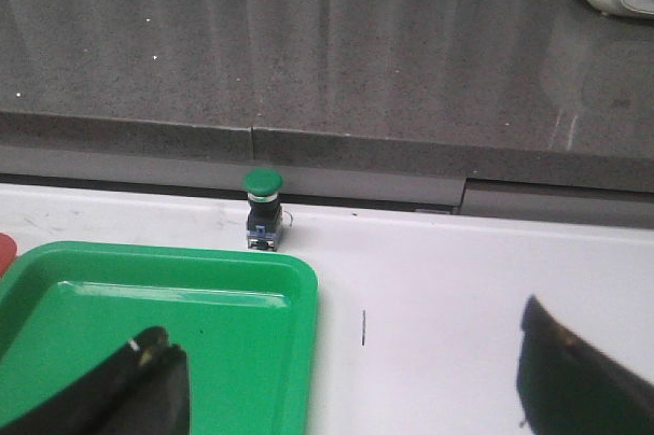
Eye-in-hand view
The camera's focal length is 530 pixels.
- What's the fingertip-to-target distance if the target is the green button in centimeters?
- 38.9 centimeters.
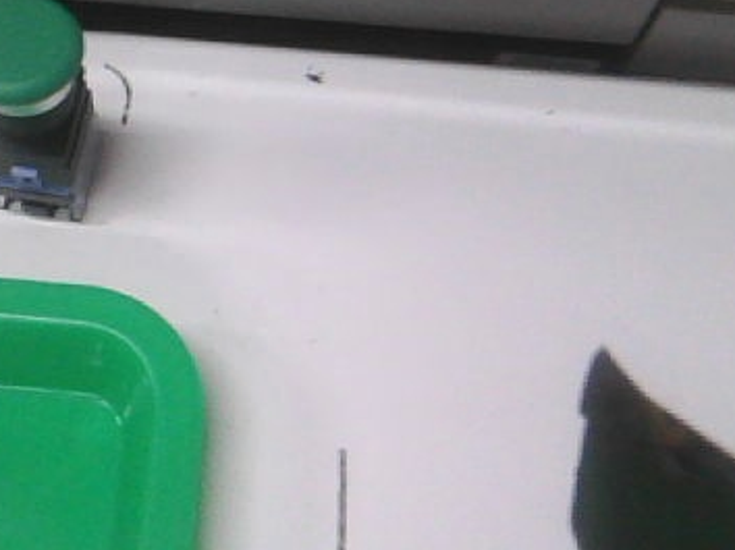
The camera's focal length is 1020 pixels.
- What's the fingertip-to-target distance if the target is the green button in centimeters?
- 19.3 centimeters.
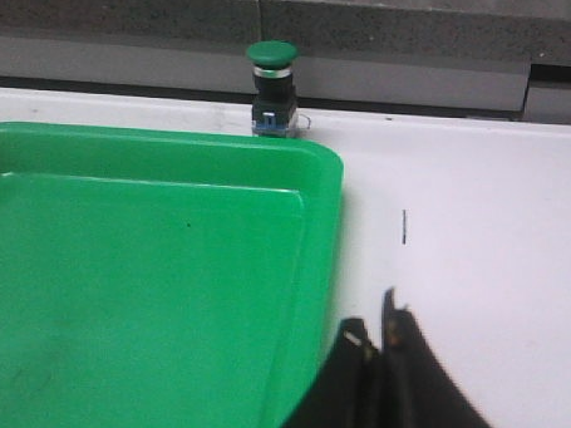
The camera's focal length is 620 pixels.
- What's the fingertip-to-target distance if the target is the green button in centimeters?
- 36.2 centimeters.
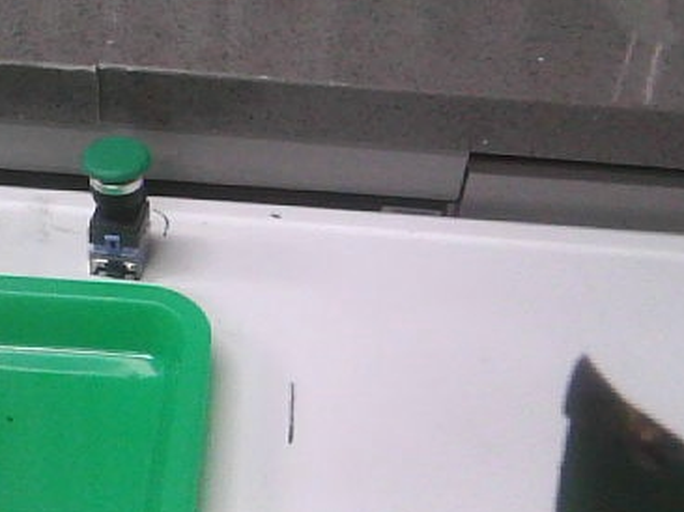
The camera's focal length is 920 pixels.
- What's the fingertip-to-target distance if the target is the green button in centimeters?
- 38.9 centimeters.
